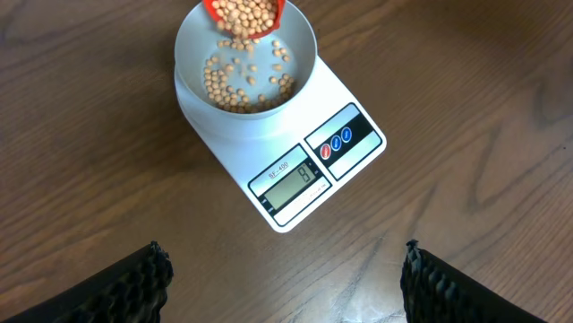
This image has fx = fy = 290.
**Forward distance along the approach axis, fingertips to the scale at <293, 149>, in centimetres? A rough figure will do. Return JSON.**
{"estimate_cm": 20}

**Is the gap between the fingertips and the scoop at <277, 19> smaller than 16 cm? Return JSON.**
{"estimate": false}

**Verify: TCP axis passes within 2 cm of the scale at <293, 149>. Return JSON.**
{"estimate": false}

